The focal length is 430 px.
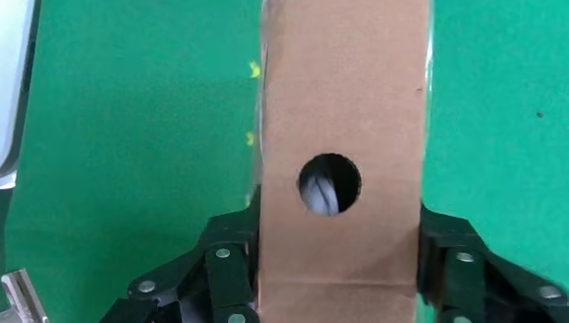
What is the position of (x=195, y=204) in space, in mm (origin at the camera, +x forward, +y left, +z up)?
(436, 89, -44)

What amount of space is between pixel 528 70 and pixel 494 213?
0.16 metres

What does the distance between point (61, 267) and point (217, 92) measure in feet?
0.76

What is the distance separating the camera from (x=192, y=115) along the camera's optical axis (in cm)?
44.5

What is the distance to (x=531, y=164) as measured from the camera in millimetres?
451

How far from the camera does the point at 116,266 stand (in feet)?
1.40

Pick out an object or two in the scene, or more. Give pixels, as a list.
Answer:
- small brown taped cardboard box (342,76)

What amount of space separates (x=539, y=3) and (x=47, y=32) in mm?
521

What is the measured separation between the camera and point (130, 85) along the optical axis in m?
0.45

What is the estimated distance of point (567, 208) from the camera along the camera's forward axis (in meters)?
0.45

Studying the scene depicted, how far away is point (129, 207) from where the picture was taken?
0.43 m

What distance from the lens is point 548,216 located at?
0.45m

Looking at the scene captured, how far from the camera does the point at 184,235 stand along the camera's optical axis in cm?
43.2

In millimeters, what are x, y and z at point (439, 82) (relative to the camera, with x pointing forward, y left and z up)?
(461, -169, 86)

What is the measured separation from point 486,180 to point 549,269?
120 mm
